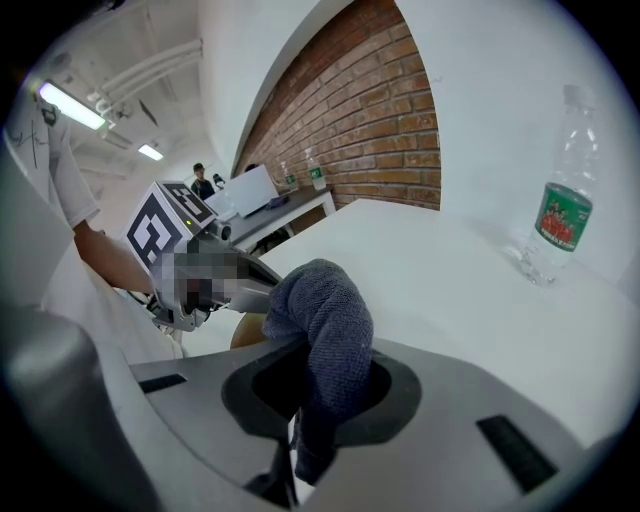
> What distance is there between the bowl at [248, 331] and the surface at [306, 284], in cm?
approximately 9 cm
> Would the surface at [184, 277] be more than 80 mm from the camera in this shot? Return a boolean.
true
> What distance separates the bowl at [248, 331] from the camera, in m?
approximately 0.14 m
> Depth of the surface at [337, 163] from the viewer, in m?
approximately 0.67 m
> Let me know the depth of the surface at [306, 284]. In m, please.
approximately 0.10 m
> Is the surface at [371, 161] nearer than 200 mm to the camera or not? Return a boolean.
false
